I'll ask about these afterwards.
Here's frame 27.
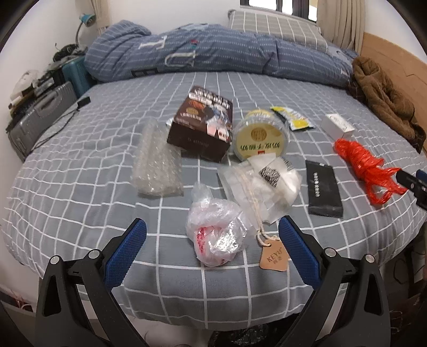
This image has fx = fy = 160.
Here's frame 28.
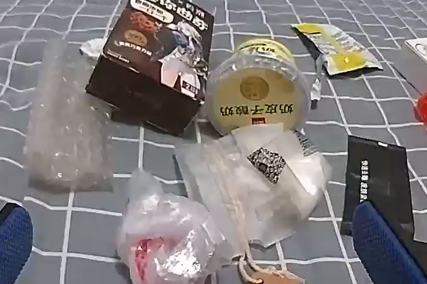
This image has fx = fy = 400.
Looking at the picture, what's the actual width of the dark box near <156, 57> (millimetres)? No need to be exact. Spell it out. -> Ninety-one millimetres.
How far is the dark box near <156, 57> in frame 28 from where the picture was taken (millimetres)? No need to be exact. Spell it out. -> Three hundred twenty-two millimetres.
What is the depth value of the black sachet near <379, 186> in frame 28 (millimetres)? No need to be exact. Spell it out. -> Three hundred four millimetres.
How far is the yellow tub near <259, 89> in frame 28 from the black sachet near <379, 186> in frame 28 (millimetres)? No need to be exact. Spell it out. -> One hundred thirty-three millimetres.
